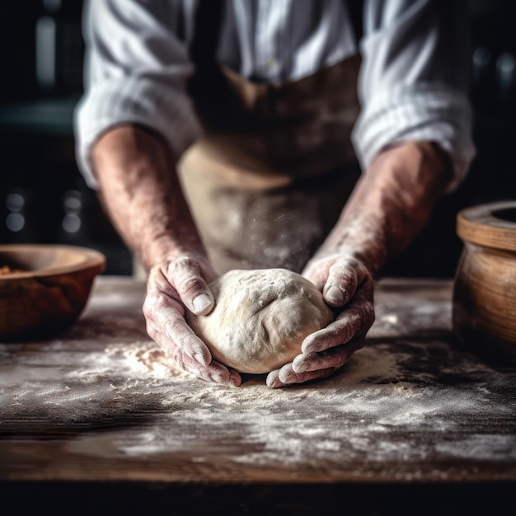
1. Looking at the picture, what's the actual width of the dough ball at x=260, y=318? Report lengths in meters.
About 0.128 meters across.
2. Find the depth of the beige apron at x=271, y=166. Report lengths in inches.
53.8 inches.
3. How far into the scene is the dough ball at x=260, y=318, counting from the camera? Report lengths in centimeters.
About 86.9 centimeters.
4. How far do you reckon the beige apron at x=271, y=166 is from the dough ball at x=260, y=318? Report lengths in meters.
0.539 meters
